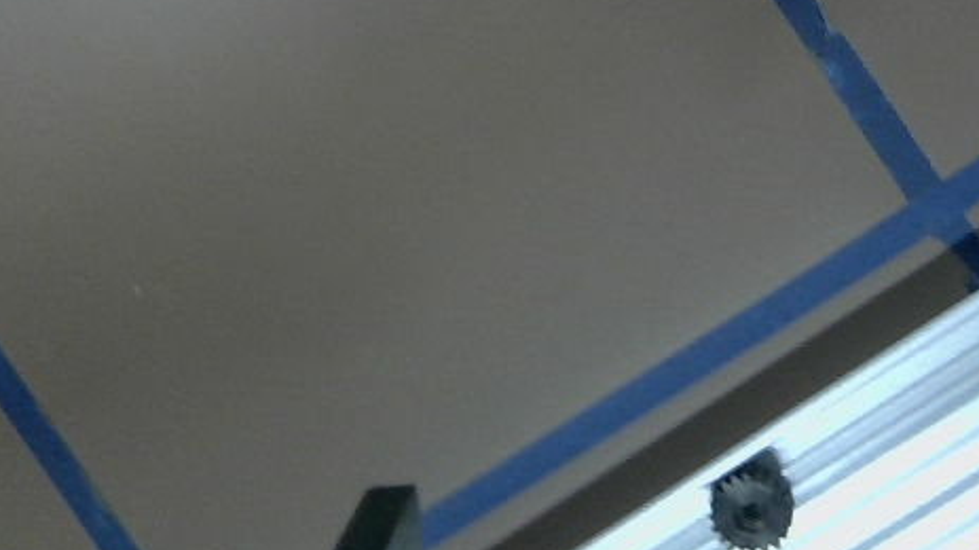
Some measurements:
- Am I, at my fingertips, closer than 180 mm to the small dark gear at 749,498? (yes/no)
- yes
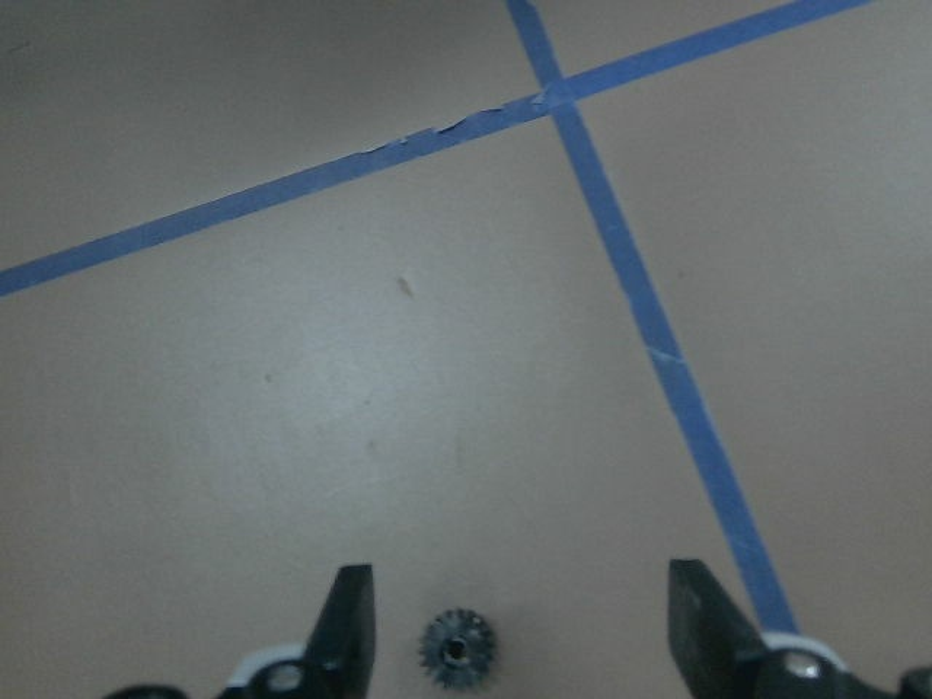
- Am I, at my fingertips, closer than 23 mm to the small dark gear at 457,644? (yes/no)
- no
